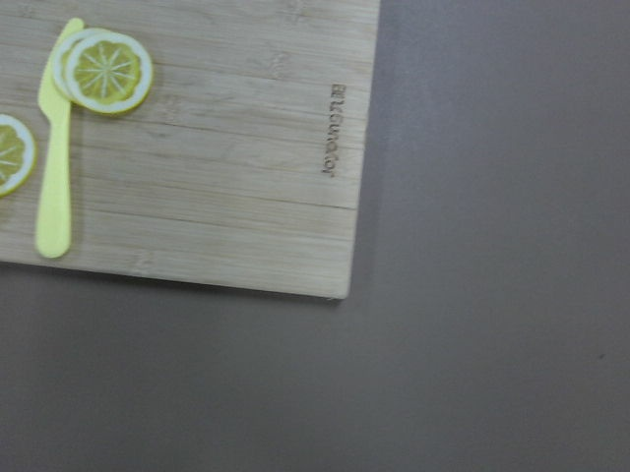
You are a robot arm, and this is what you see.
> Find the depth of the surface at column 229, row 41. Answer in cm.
about 33.7 cm
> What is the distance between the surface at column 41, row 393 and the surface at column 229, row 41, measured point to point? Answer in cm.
about 28.4 cm
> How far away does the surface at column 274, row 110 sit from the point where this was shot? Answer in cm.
about 33.2 cm
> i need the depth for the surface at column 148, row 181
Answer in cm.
about 32.0 cm
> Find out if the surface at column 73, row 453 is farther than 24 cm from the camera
yep
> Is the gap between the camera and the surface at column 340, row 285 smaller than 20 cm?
nope
